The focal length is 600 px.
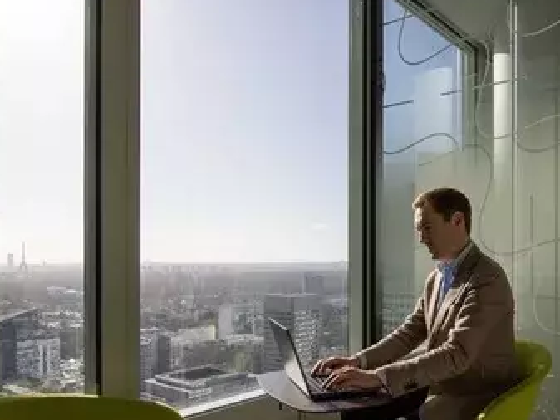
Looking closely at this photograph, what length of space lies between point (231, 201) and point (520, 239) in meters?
1.35

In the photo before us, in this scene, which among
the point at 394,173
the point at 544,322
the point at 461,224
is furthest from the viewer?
the point at 394,173

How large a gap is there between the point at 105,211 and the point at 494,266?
1350 mm

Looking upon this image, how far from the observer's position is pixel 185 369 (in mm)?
2497

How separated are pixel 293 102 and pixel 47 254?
53.3 inches

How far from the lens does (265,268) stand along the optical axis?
284 centimetres

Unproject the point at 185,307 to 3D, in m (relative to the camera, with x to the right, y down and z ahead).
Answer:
(-0.36, 0.40, 2.52)

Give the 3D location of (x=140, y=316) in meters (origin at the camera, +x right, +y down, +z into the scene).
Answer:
(-0.49, 0.39, 2.30)

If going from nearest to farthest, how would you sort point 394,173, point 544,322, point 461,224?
point 461,224
point 544,322
point 394,173

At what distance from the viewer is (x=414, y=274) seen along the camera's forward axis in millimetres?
3139

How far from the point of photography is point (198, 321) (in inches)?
101

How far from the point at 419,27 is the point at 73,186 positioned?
75.9 inches

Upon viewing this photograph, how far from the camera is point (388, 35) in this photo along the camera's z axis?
3.31m

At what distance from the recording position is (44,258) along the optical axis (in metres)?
2.16

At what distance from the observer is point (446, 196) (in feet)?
6.92

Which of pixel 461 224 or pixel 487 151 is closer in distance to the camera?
pixel 461 224

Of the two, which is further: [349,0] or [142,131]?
[349,0]

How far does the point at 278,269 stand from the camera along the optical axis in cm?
290

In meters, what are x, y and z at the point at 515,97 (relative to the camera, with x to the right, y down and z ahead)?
(1.12, -0.54, 2.73)

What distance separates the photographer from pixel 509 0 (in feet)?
9.15

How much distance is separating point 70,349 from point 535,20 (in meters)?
2.37

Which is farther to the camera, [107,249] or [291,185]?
[291,185]

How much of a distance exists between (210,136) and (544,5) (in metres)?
1.61
